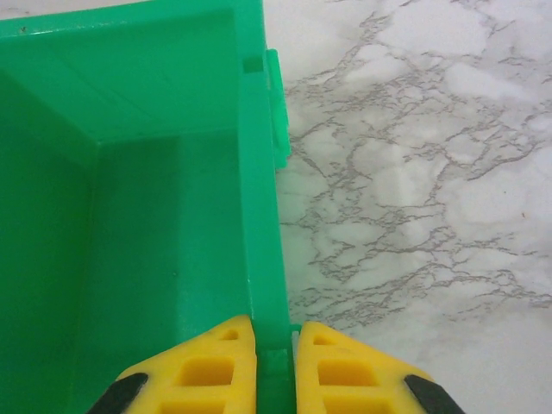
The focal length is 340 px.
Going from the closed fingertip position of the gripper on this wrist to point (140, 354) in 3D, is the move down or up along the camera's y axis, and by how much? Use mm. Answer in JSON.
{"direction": "down", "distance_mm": 33}

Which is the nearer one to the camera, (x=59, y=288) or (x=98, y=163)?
(x=59, y=288)

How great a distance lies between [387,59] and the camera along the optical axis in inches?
7.64

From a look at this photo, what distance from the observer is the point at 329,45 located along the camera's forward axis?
0.662 ft

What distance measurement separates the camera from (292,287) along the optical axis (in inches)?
6.50

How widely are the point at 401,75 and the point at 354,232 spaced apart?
95 mm

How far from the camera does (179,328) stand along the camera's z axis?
0.533 feet

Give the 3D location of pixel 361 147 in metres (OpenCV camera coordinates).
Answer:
(0.046, -0.033, 0.181)

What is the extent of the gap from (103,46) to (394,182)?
14.5 cm

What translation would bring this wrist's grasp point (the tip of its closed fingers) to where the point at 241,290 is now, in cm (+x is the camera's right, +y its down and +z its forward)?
(-1.7, 0.3, 7.1)

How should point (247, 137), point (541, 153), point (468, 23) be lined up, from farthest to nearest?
point (468, 23) → point (541, 153) → point (247, 137)

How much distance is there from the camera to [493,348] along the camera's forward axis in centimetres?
14.7

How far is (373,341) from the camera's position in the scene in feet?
0.504

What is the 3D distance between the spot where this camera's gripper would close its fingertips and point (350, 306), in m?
0.075

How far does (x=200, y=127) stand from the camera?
18.5cm

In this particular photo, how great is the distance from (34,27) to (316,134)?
5.15 inches

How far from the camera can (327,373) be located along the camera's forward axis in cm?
7.1

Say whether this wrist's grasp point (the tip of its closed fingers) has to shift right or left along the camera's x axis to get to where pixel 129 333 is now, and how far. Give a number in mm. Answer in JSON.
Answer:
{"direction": "left", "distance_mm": 72}

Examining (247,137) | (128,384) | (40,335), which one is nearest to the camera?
(128,384)

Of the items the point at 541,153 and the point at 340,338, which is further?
the point at 541,153

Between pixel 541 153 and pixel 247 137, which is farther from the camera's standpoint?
pixel 541 153

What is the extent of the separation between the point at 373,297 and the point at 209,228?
8.7 centimetres

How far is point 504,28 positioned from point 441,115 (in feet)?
0.221

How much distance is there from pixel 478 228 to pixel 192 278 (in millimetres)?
141

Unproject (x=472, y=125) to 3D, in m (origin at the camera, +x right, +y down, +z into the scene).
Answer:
(0.103, -0.044, 0.177)

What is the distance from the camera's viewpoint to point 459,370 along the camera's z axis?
0.479ft

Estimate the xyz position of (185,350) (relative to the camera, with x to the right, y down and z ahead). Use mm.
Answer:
(-20, 30, 73)
